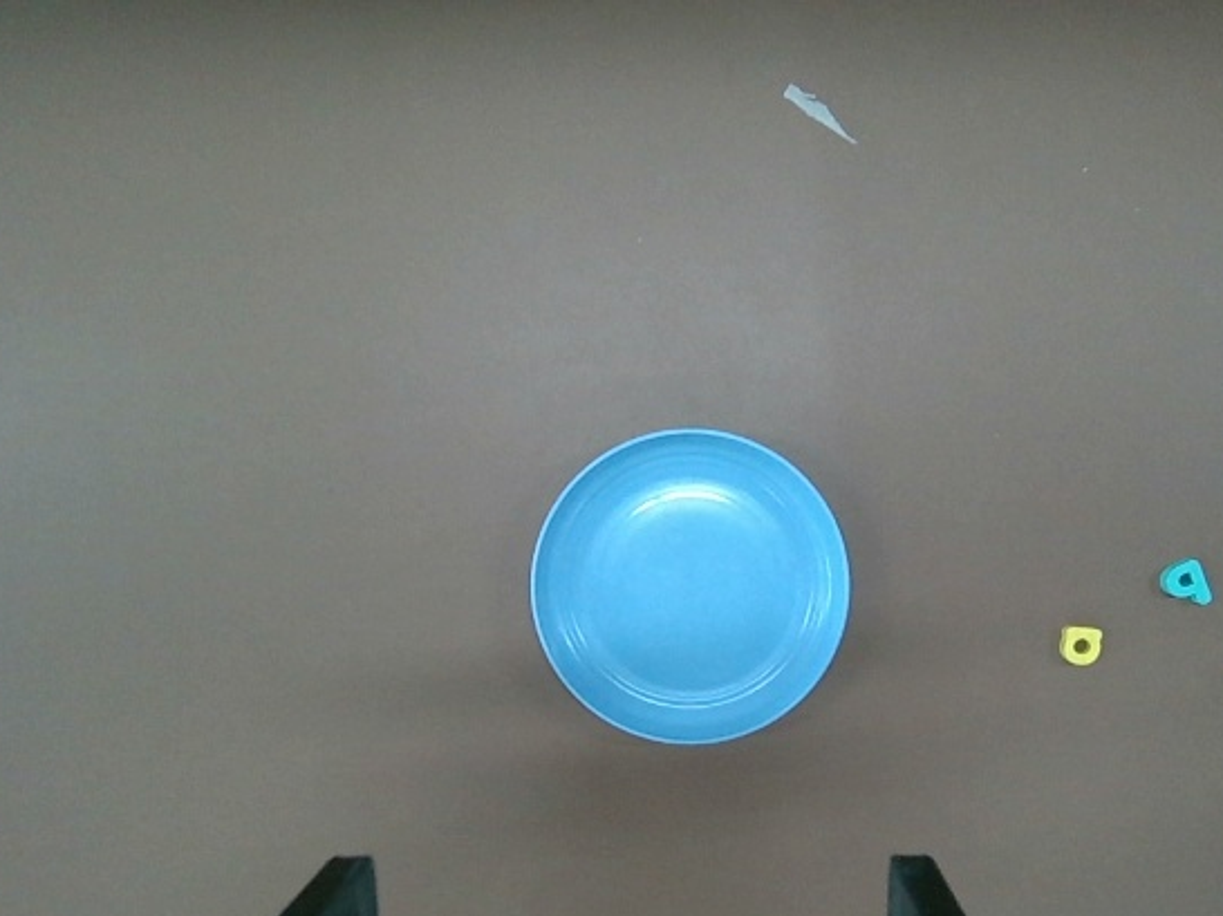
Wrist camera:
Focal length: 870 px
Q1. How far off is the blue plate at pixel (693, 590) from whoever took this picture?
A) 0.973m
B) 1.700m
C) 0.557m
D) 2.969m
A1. C)

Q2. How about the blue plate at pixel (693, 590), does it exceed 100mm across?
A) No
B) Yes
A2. B)

